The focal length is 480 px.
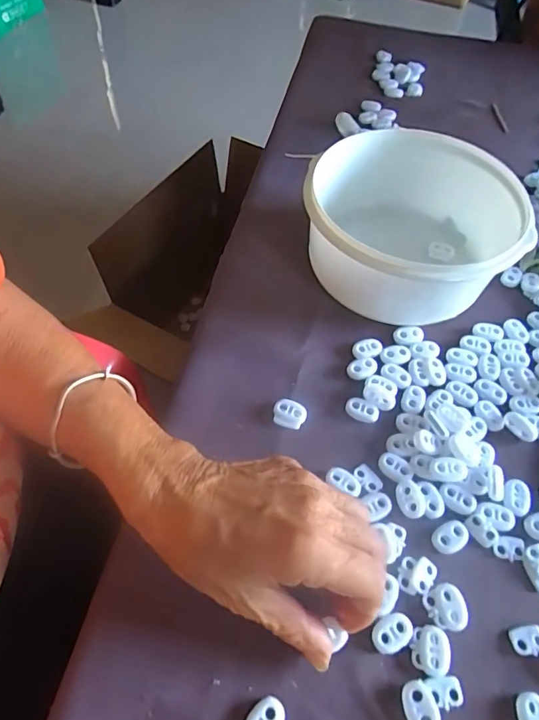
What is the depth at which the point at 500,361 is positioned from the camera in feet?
1.16

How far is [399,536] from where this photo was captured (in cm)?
28.6

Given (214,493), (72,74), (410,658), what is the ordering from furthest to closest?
(72,74) > (410,658) > (214,493)

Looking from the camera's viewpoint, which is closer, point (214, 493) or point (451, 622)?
point (214, 493)

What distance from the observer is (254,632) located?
0.847 feet

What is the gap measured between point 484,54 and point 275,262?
462mm

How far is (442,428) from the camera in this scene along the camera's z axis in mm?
318

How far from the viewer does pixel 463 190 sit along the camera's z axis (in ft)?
1.30

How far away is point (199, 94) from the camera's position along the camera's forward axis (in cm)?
235.6

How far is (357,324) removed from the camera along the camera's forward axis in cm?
37.4

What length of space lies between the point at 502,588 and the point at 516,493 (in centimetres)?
5.7

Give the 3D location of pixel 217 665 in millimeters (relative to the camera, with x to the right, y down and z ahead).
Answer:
(-27, 158, 251)

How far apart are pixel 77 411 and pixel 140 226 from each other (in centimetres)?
67.6

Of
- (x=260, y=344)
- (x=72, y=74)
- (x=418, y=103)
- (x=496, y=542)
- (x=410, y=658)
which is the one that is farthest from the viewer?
(x=72, y=74)

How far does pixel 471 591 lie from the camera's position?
0.897 ft

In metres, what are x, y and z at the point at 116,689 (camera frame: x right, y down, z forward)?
(-0.078, 0.167, 0.246)

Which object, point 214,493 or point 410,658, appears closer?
point 214,493

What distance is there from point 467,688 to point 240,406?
0.653ft

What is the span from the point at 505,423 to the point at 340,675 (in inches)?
7.38

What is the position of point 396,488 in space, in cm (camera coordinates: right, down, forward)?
(7.8, 7.9, 29.9)

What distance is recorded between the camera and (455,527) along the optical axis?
11.28 inches

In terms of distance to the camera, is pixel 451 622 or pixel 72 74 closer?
pixel 451 622

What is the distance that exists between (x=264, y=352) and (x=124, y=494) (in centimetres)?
15.9
